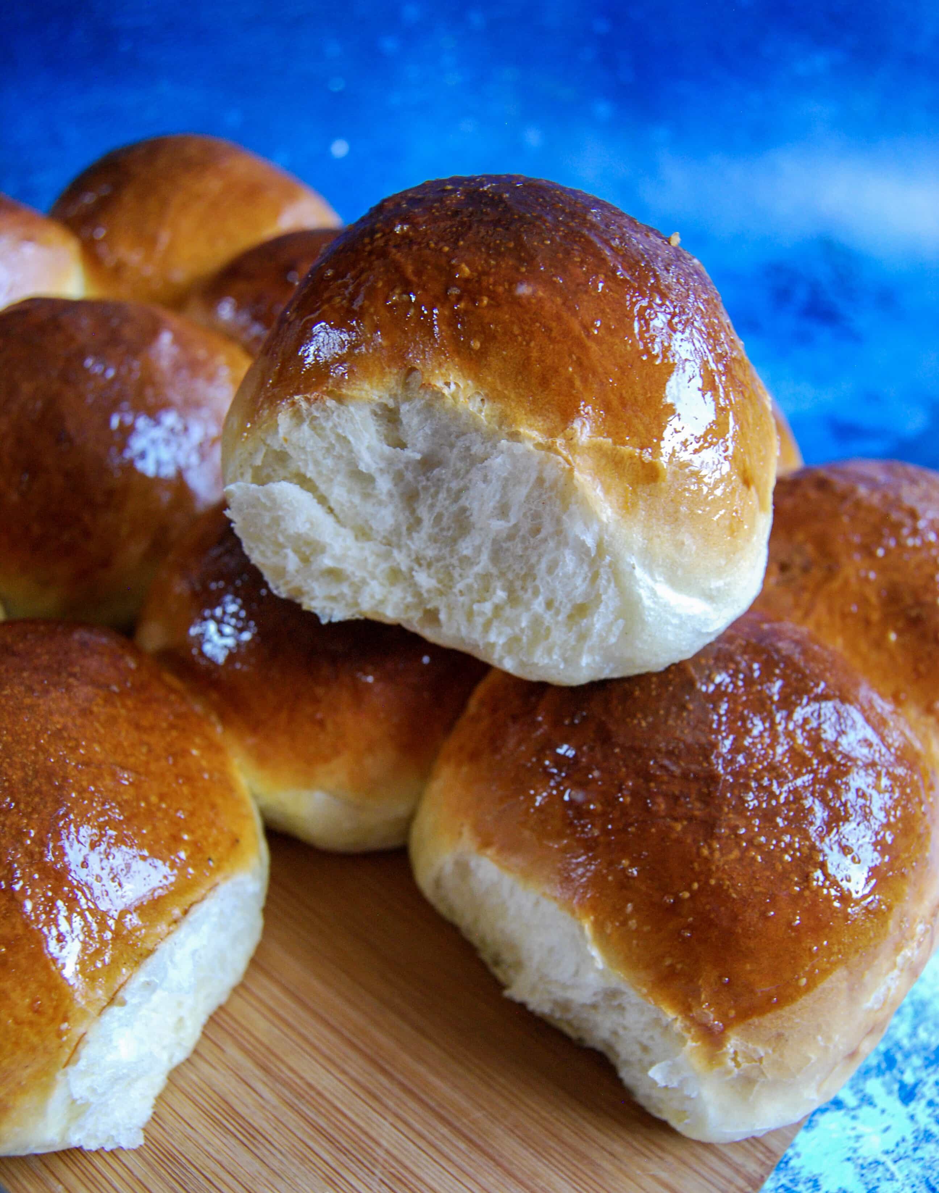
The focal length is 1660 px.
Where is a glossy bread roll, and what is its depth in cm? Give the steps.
Location: (509, 434)
Opposite edges: (261, 353), (767, 525)
Size in the image = √((767 - 261)² + (525 - 353)²) = 534 px
True size ≈ 7.3 cm
Depth = focal length × true size / size in the image = 1660 × 7.3 / 534 = 22.7 cm
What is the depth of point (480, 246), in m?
0.228
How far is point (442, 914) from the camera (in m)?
0.266
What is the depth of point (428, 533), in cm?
22.9
